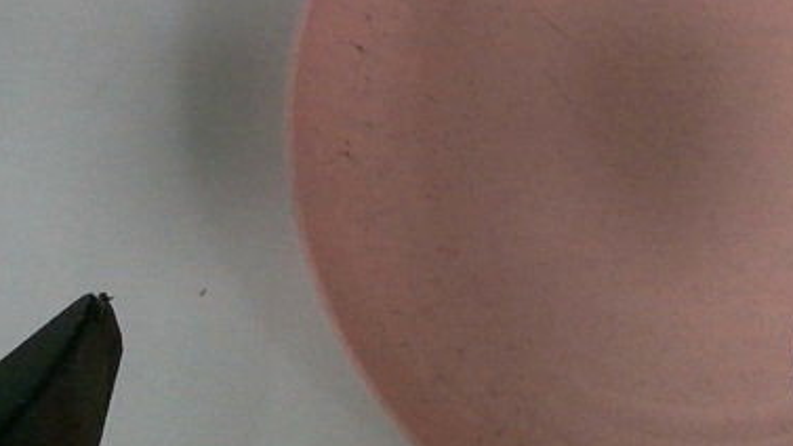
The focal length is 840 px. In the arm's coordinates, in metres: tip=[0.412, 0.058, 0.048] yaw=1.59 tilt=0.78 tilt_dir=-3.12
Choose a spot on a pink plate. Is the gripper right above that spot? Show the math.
Pink plate: at (661, 156)
Going straight down, the gripper lands at: (389, 323)
Error right in the image: about 0.076 m
Error up in the image: about 0.047 m
Image right, in the arm's axes = (cos(yaw), sin(yaw)) = (cos(1.59), sin(1.59)) = (-0.019, 1.000)
Image up, in the arm's axes = (-sin(yaw), cos(yaw)) = (-1.000, -0.019)
Move = error right * image right + error up * image up = 0.076 * (-0.019, 1.000) + 0.047 * (-1.000, -0.019) = (-0.048, 0.075) m
Target = tip + move = (0.412, 0.058) + (-0.048, 0.075) = (0.364, 0.133) m
Distance to move = sqrt((-0.048)^2 + 0.075^2) = 0.089 m
Lined up (within 0.02 m)? 0.089 >= 0.02, so no
